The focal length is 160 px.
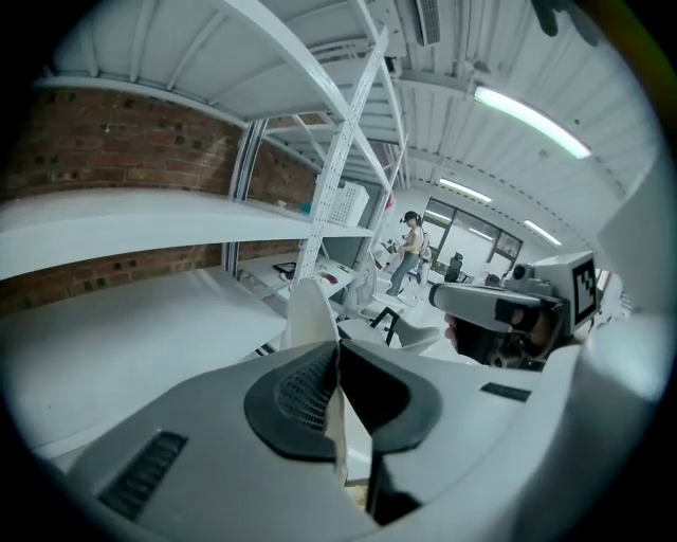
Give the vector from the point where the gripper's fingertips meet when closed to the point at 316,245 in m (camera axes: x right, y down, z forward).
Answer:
(-0.086, -0.139, 0.519)

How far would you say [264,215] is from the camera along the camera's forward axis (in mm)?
395

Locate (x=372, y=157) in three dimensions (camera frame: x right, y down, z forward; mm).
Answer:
(188, -559, 713)

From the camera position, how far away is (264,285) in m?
0.845

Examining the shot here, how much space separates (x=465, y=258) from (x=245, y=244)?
541.7 cm

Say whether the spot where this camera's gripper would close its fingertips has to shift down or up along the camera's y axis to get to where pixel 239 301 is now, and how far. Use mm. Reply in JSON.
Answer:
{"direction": "down", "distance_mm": 104}

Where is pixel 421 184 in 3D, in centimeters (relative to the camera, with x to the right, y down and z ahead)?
(252.0, -241.7, 408.6)

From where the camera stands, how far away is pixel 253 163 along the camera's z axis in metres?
0.746

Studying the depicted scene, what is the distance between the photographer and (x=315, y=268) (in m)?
1.268

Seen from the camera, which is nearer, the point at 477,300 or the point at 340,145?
the point at 477,300

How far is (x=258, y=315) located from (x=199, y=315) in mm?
236

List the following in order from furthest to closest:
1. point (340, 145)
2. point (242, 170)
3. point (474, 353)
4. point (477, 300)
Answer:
point (242, 170), point (340, 145), point (474, 353), point (477, 300)

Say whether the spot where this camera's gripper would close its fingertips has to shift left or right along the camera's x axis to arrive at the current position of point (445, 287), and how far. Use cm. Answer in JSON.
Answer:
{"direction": "right", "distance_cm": 9.2}

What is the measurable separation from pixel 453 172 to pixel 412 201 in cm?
180.6

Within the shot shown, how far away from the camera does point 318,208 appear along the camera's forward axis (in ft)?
1.718

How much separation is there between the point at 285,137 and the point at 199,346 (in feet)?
3.492

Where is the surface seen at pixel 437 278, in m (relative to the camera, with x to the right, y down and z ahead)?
(3.103, 0.387, 4.406)

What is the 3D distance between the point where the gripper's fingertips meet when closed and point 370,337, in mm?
945

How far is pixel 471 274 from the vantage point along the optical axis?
3.967 metres

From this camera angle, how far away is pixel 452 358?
146.8cm

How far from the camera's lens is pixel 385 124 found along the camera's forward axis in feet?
2.957

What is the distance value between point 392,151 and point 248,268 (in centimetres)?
295.6

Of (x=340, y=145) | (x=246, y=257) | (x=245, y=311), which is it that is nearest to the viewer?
(x=340, y=145)

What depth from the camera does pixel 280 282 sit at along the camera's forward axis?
3.015 feet

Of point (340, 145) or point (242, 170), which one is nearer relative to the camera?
point (340, 145)

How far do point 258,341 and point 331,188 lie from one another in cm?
61.4

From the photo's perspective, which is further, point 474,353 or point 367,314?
point 367,314
